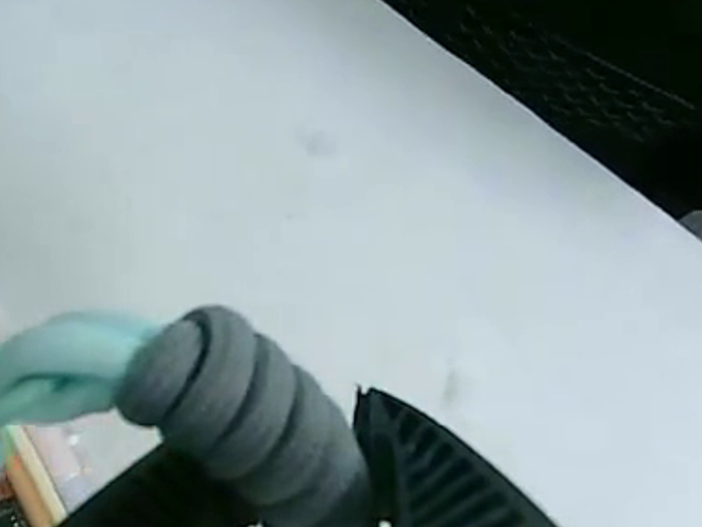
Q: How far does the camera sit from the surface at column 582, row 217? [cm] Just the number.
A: 43.5
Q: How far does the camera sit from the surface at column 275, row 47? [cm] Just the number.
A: 41.7
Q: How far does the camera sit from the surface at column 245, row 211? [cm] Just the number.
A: 37.5
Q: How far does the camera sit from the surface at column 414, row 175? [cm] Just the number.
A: 41.2
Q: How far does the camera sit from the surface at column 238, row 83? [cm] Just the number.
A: 40.2
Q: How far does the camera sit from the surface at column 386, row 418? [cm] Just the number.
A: 12.8
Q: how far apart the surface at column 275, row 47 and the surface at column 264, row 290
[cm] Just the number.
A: 12.9
